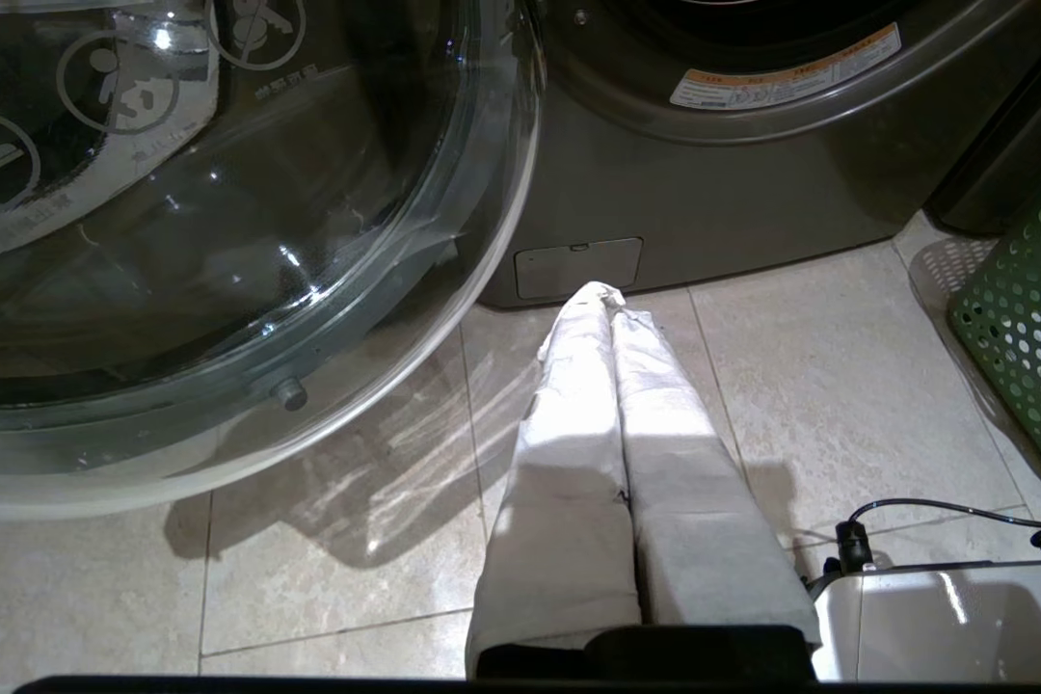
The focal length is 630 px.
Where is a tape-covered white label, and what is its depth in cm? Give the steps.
Location: (715, 93)
Opposite edges: (671, 101), (899, 50)
Span in pixels = sqrt((899 - 671)^2 + (101 - 50)^2) = 234 px
Real span: about 24.0 cm
Depth = focal length * real span / span in pixels = 630 * 24.0 / 234 = 64.6 cm
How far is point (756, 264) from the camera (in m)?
0.907
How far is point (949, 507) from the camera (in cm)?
78.1
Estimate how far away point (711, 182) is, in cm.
71.6
